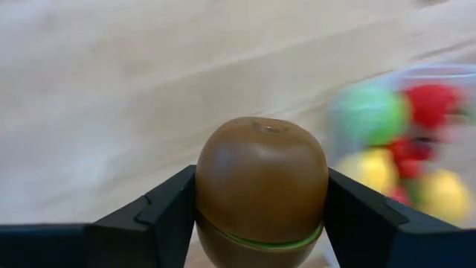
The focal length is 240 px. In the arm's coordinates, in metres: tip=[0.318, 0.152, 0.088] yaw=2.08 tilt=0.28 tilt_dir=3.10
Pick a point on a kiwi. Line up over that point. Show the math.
Kiwi: pixel (260, 187)
Going straight down, the gripper lands at: (262, 178)
Error right in the picture ≈ -0.008 m
Error up in the picture ≈ 0.007 m, ignoring height (the point only appears below the landing spot because of the viewpoint)
Picture right, in the arm's axes = (cos(yaw), sin(yaw)) = (cos(2.08), sin(2.08)) = (-0.487, 0.873)
Picture up, in the arm's axes = (-sin(yaw), cos(yaw)) = (-0.873, -0.487)
Move = error right · picture right + error up · picture up = -0.008 · (-0.487, 0.873) + 0.007 · (-0.873, -0.487) = (-0.002, -0.010) m
Goal = tip + move = (0.318, 0.152) + (-0.002, -0.010) = (0.316, 0.142) m
Distance to move = √((-0.002)² + (-0.010)²) = 0.010 m
Already lined up (within 0.02 m)? 0.010 < 0.02, so yes
